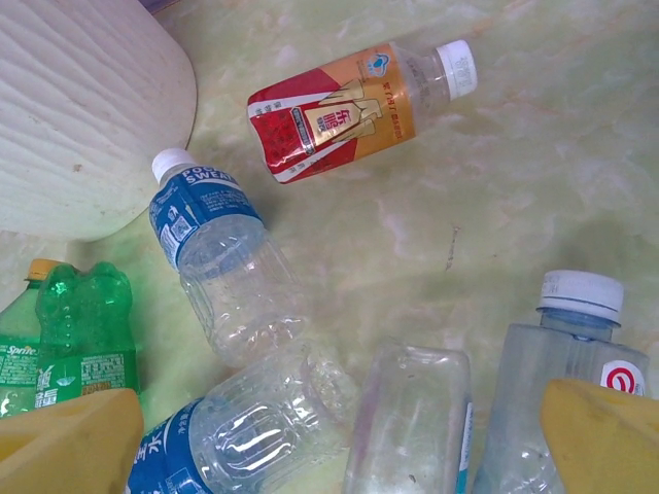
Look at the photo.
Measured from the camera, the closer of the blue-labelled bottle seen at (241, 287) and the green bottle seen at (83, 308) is the blue-labelled bottle.
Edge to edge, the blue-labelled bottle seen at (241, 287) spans fifty-six millimetres.
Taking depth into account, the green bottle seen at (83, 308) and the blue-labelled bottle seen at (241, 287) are one hundred thirty-two millimetres apart.
